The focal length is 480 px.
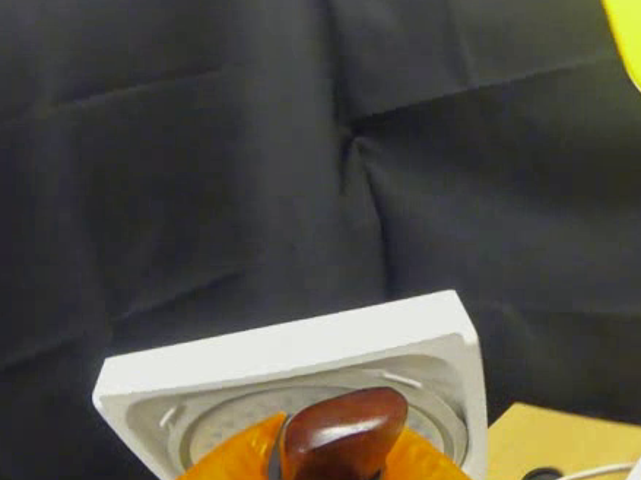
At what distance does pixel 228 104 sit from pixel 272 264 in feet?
1.211

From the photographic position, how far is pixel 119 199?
833mm

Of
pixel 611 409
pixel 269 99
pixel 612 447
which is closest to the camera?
pixel 612 447

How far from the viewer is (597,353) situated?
0.618m

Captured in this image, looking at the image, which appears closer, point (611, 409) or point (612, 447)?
point (612, 447)

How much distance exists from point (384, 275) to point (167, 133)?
0.520 meters

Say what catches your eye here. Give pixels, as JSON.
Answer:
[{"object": "lid", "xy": [317, 369]}]

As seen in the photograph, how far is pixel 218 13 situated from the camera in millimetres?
842

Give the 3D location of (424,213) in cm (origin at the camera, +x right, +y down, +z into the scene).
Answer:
(17.0, -4.8, 75.5)

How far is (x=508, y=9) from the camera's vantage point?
562 millimetres

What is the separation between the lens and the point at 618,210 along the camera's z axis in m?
0.549

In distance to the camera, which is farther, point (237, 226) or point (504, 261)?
point (237, 226)

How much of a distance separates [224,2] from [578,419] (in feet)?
3.545

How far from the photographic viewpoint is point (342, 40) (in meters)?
0.742

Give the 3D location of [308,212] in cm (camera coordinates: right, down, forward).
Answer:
(-2.1, -5.6, 84.0)

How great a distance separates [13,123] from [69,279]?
345 mm

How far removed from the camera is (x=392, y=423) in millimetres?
100

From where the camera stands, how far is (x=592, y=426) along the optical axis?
0.586m
